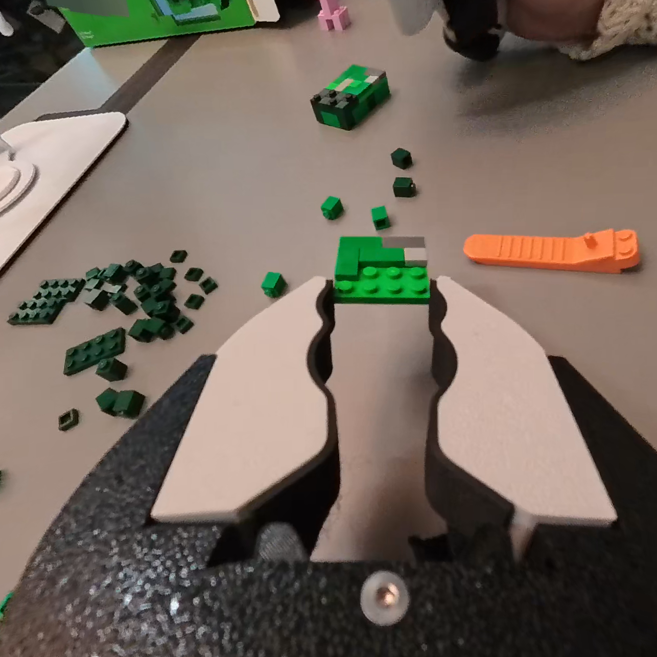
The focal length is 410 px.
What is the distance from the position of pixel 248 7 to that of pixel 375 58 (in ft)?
0.591

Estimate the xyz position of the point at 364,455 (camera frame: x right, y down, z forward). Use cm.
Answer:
(1.6, 4.9, 16.2)

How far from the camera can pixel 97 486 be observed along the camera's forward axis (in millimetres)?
73

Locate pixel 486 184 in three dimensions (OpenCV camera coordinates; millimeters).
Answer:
(89, -81, 214)

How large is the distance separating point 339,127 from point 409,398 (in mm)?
211

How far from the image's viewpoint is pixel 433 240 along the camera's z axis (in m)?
0.206

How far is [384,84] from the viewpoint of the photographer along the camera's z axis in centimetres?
28.4

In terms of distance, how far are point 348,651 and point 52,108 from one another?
585mm

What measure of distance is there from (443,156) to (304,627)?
0.806 ft

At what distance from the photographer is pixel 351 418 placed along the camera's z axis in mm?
172

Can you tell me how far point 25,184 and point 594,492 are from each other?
0.439m

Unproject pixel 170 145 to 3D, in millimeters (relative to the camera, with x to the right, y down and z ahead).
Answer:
(-123, -150, 348)

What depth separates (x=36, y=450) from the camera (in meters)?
0.219

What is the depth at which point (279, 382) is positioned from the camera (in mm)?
89

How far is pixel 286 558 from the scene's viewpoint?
0.059 metres

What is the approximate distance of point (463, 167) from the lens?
0.227 metres

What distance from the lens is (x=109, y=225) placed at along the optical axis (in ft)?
1.020

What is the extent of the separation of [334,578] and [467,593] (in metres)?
0.016
